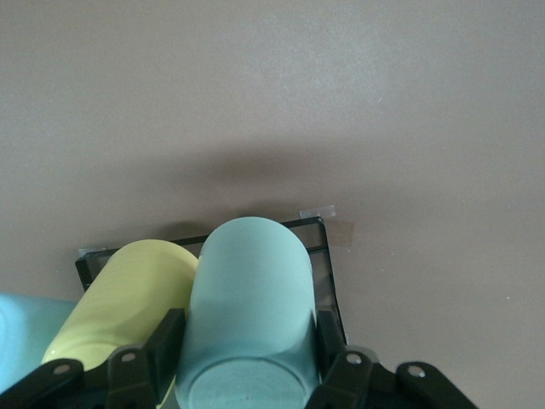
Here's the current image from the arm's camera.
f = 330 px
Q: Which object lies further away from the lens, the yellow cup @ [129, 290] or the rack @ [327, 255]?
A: I'd go with the rack.
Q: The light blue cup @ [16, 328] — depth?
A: It's about 158 mm away.
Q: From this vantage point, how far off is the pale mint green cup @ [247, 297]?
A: The camera is 137 mm from the pale mint green cup @ [247, 297].
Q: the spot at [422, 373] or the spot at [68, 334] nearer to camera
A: Pretty sure it's the spot at [422, 373].
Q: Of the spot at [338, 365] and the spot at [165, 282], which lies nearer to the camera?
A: Looks like the spot at [338, 365].
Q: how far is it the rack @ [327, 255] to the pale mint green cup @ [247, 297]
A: 169 mm
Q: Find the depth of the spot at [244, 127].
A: It's about 271 mm away.
